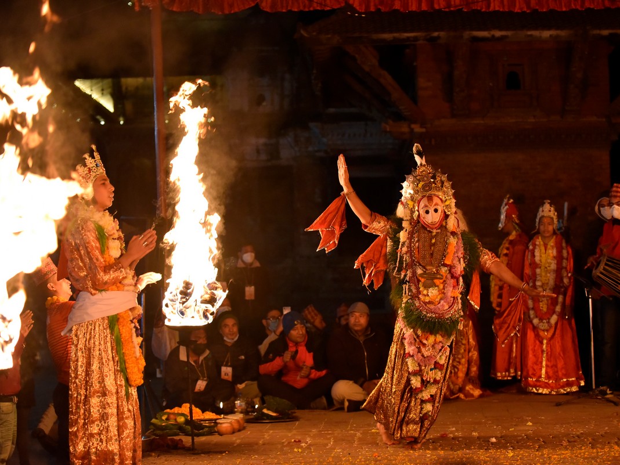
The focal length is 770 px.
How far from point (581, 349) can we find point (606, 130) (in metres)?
3.31

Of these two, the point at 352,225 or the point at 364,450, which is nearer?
the point at 364,450

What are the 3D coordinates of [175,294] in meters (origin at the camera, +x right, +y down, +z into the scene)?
(-1.12, 0.51, 6.37)

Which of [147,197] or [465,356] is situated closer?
[465,356]

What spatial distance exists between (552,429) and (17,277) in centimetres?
488

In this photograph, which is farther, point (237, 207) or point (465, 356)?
point (237, 207)

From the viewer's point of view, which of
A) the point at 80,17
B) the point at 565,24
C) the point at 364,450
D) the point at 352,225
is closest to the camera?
the point at 364,450

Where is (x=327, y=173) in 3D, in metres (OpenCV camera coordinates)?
(0.39, -1.37, 17.72)

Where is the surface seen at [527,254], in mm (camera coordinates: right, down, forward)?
(2642, 268, 9334)

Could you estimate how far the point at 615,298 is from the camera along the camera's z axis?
28.9ft

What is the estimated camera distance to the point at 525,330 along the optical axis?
9217 millimetres

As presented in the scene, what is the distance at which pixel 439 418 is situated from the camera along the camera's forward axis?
303 inches

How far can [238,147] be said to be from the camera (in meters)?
17.9

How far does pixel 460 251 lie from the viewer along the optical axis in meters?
6.36

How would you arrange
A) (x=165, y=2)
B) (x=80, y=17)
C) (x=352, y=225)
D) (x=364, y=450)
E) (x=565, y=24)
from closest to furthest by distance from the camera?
(x=364, y=450) → (x=165, y=2) → (x=565, y=24) → (x=80, y=17) → (x=352, y=225)

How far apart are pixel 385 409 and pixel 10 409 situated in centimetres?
297

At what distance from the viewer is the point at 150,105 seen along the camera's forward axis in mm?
18565

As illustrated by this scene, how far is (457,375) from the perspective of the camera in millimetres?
8983

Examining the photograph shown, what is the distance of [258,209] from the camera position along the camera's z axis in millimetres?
17923

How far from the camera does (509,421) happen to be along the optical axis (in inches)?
291

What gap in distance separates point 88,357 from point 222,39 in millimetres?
13903

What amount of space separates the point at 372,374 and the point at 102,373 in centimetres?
425

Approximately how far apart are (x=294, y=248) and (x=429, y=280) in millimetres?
11639
